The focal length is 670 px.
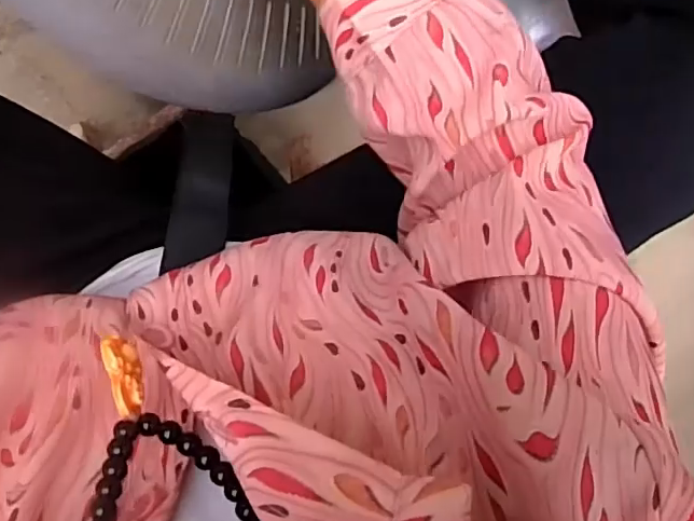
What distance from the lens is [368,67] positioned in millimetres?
268

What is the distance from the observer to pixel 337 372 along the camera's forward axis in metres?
0.242

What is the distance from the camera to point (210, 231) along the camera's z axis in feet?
1.155

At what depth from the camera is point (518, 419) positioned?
194 millimetres

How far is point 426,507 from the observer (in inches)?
6.35

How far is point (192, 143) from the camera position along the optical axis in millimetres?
386

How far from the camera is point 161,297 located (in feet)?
0.890
